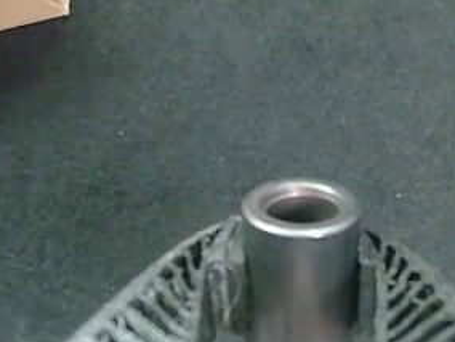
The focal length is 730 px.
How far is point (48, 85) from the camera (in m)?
0.260
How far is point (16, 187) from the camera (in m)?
0.256
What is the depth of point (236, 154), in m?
0.245
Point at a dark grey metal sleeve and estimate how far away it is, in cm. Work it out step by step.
Position in the image: (284, 294)
Endpoints: (249, 298), (356, 298)
Apparent size = 356 - 249 = 107 px
Physical size ≈ 1.8 cm
Depth = focal length × physical size / apparent size = 730 × 1.8 / 107 = 12.3 cm
